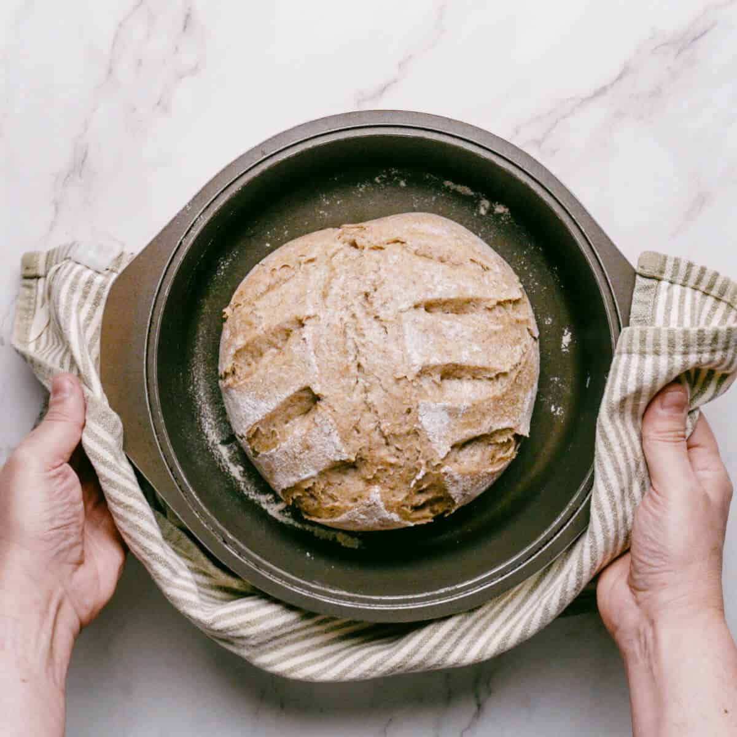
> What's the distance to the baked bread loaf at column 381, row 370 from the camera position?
58.2 cm
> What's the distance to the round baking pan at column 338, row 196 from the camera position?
64.6 cm
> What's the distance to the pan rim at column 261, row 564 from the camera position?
61.0 cm
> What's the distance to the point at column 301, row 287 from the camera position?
59.5 cm
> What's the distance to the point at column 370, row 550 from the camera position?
63.8 cm
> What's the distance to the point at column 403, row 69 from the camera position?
67.4 cm
